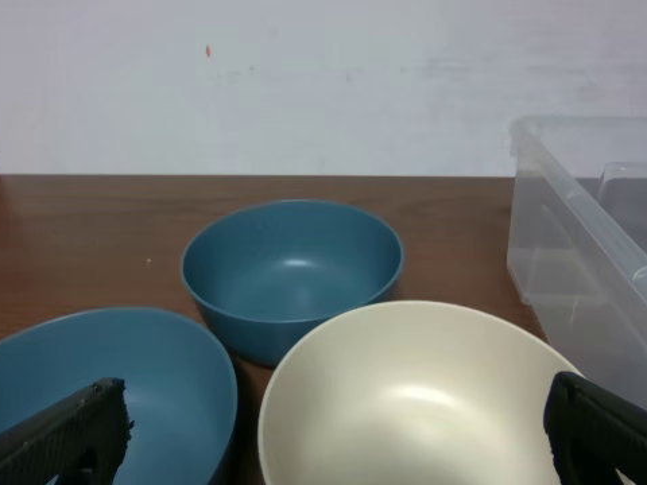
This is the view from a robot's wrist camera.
**Question:** What's the distance between the gripper's fingertips and the container near (631, 244)?
**Answer:** I'd put it at 0.178 m.

